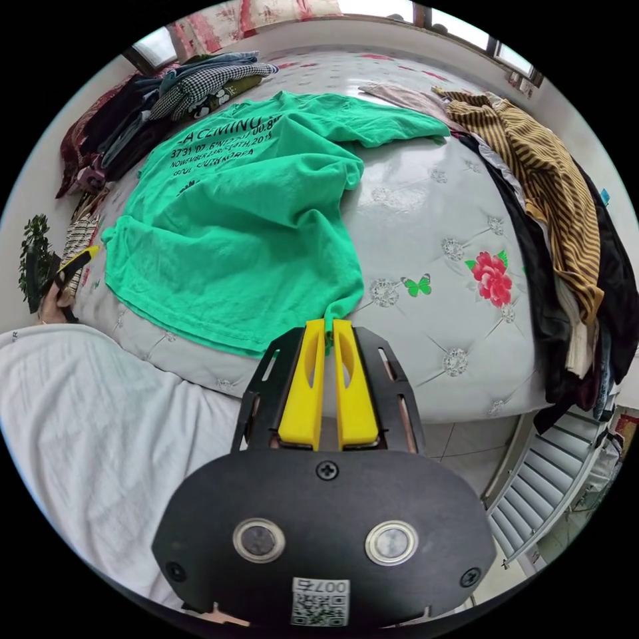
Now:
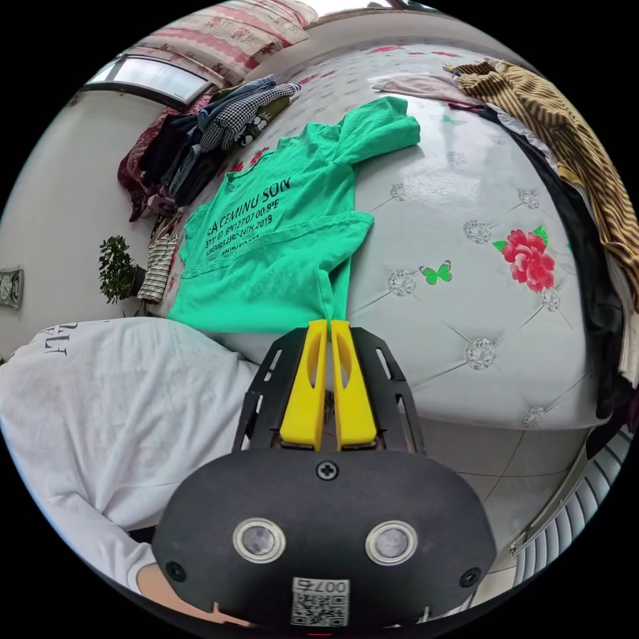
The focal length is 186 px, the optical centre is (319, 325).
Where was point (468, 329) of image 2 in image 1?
[445, 340]
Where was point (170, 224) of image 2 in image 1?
[94, 202]
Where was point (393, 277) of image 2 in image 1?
[375, 286]
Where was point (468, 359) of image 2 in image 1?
[446, 367]
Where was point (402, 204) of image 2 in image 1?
[384, 210]
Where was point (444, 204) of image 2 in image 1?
[425, 218]
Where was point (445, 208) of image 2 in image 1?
[425, 222]
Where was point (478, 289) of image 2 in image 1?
[453, 303]
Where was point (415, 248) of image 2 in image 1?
[396, 258]
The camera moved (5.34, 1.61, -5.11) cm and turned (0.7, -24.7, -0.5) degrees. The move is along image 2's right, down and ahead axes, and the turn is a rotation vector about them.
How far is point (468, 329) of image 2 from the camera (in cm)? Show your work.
Match in image 1: (445, 340)
Lens distortion: too large to triangulate
Estimated depth ~ 16.0 cm
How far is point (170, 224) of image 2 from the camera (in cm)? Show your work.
Match in image 1: (94, 202)
Lens distortion: too large to triangulate
Estimated depth ~ 82.2 cm
